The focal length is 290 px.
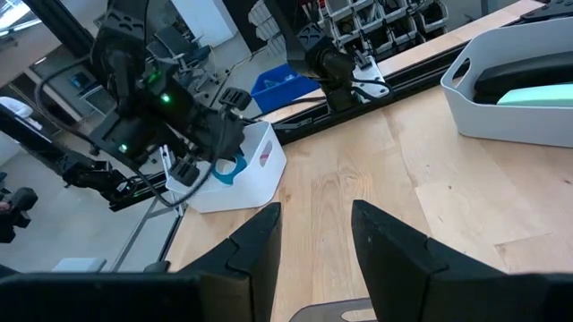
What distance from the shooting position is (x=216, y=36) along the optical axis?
4633 mm

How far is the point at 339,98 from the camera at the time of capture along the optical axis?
20.90 inches

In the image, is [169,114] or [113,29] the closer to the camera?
[113,29]

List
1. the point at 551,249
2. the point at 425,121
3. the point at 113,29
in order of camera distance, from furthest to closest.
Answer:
1. the point at 425,121
2. the point at 113,29
3. the point at 551,249

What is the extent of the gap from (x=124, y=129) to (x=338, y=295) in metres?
0.329

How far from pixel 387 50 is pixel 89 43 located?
187.8 cm

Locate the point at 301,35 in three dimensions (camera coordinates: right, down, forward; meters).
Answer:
(0.022, -0.203, 0.460)

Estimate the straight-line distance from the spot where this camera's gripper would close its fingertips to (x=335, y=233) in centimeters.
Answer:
27.4

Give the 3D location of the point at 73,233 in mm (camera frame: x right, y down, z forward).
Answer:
(-2046, 675, 2754)

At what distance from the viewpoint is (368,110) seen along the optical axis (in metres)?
0.535

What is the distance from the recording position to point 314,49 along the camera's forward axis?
45.8 centimetres

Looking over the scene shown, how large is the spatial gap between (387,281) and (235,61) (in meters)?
4.870

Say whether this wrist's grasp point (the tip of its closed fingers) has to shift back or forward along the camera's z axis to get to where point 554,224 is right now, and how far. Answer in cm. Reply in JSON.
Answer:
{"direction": "forward", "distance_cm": 15.1}

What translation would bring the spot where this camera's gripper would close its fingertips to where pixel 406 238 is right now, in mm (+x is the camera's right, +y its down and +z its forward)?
(20, 1, -35)

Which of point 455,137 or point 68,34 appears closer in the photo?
point 455,137

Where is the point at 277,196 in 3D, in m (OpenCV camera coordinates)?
(-0.016, 0.055, 0.482)

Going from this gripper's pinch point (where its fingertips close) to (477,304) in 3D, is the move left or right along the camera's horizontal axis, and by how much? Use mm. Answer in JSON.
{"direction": "right", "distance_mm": 19}

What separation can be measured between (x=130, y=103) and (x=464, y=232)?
0.409 metres

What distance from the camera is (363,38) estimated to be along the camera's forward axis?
6.367 ft

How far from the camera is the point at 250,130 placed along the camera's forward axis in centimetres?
53.8

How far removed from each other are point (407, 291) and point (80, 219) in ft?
11.892

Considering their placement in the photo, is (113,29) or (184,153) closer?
(113,29)

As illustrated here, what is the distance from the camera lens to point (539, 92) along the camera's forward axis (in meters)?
0.319

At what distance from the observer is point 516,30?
365mm

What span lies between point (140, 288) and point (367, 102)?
0.534 meters

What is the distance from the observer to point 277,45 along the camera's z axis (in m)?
2.660

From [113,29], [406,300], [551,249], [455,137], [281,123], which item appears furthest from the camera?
[281,123]
